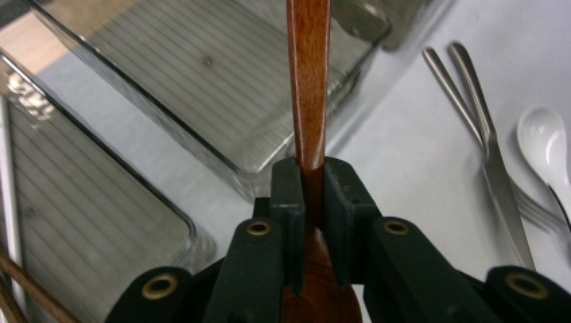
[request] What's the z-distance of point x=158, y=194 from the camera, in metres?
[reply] 0.230
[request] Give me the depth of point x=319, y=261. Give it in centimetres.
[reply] 9.0
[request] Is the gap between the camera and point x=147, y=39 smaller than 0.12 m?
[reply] no
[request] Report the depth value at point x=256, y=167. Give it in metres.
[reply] 0.241
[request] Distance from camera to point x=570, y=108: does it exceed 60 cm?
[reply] no
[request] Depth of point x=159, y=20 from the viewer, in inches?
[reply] 11.5
